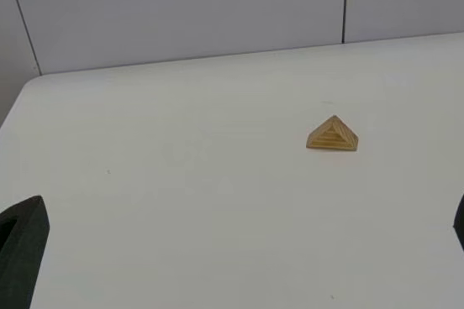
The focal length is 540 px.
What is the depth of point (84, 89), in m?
0.679
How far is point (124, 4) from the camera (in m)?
0.666
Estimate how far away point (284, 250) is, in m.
0.420
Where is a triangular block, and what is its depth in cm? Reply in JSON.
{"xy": [333, 136], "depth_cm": 51.6}
